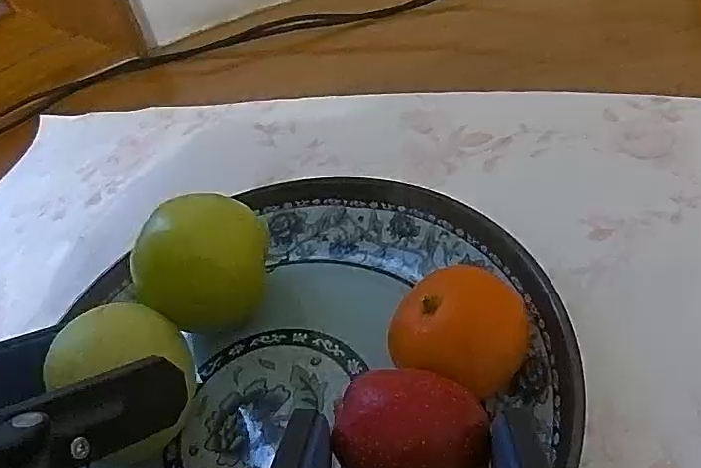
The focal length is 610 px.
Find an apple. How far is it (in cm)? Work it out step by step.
Position in the image: (201, 250)
Opposite edges: (199, 193), (199, 332)
Size in the image = 332 − 193 = 139 px
True size ≈ 4.2 cm
Distance = focal length × true size ÷ size in the image = 610 × 4.2 ÷ 139 = 18.4 cm
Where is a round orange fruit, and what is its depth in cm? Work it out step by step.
Position in the image: (459, 325)
Opposite edges: (401, 301), (526, 351)
Size in the image = √((526 − 401)² + (351 − 301)²) = 135 px
True size ≈ 3.3 cm
Distance = focal length × true size ÷ size in the image = 610 × 3.3 ÷ 135 = 14.9 cm
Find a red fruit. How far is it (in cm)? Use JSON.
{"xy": [410, 437], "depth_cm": 11.1}
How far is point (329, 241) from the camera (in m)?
0.210
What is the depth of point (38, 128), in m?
0.383
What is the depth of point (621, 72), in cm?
28.0
